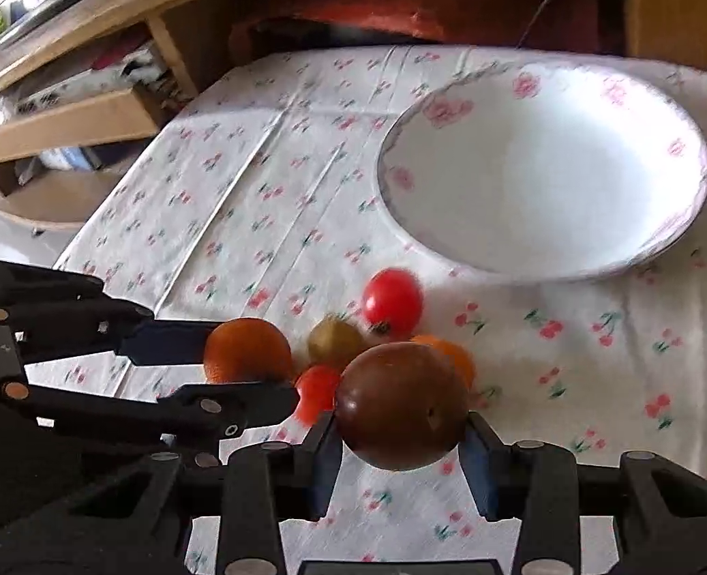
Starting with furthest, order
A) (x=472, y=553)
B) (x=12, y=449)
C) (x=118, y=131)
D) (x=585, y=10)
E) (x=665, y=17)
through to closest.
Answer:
(x=118, y=131), (x=585, y=10), (x=665, y=17), (x=472, y=553), (x=12, y=449)

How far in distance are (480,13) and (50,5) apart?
0.619 metres

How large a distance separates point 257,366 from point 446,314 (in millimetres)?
101

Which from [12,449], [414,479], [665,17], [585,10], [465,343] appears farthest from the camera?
[585,10]

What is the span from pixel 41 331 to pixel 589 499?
16.9 cm

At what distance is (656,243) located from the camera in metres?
0.190

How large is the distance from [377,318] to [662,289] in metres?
0.139

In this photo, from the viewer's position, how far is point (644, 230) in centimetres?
21.8

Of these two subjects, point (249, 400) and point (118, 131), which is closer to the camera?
point (249, 400)

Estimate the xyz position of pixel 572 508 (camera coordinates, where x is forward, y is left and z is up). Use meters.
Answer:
(0.069, -0.034, -0.035)

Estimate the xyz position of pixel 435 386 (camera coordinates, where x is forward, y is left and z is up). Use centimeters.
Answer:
(12.8, -2.1, -2.6)

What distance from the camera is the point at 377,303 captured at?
23.4 cm

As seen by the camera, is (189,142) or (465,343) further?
(189,142)

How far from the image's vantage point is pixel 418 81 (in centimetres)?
36.0

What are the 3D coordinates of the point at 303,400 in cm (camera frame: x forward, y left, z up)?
(21.4, 2.2, -4.9)

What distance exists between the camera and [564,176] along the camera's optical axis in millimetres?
265

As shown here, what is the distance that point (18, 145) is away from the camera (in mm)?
581

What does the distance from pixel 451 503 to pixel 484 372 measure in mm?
61

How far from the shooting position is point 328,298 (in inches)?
10.72

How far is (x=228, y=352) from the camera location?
18.7 cm

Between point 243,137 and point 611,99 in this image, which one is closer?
point 611,99

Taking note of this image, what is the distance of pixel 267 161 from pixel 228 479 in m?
0.310

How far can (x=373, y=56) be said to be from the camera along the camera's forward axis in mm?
394
